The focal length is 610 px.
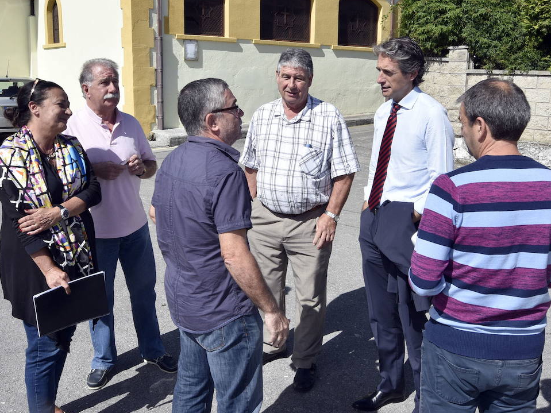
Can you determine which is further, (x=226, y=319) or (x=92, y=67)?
(x=92, y=67)

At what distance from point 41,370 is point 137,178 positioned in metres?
1.26

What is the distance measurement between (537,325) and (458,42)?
10.2m

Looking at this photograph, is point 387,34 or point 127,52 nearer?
point 127,52

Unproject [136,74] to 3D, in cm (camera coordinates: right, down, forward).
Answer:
(-282, -268, 1244)

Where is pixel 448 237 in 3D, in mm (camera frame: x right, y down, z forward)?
(574, 103, 2001)

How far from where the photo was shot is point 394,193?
312 cm

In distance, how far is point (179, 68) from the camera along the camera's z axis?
13039mm

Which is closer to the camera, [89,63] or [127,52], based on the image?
[89,63]

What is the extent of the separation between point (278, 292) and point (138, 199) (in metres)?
1.02

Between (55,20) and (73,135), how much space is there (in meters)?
14.0

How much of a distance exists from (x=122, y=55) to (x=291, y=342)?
9974 millimetres

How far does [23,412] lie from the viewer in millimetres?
3282

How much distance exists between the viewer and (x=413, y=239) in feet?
7.27

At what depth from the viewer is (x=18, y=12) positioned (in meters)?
16.7

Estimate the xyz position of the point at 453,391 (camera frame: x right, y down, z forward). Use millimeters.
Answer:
(619, 645, 2099)

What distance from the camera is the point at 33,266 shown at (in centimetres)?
279

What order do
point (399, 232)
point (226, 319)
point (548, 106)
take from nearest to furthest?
1. point (226, 319)
2. point (399, 232)
3. point (548, 106)

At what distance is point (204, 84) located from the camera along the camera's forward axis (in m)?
2.37

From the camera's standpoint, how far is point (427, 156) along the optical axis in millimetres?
3038

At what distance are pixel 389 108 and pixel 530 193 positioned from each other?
146 centimetres

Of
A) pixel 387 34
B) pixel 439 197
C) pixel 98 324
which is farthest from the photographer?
pixel 387 34

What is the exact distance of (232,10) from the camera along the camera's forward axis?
13.5 meters
